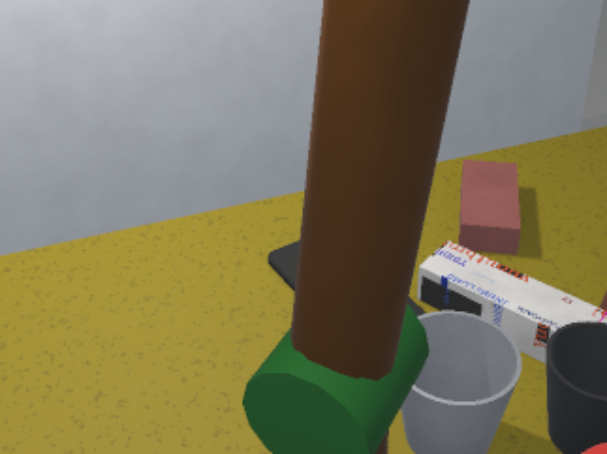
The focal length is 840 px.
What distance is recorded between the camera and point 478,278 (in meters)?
0.70

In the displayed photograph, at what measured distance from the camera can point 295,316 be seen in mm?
428

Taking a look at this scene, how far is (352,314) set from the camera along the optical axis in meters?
0.40

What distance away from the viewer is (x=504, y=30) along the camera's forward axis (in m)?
1.16

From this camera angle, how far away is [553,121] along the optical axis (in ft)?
4.24

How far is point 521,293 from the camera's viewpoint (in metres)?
0.69

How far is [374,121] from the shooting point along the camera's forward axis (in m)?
0.33

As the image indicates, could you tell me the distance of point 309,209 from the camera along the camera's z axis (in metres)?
0.38

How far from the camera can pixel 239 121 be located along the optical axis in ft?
3.63

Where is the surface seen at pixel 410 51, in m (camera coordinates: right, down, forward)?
(0.040, -0.065, 0.308)
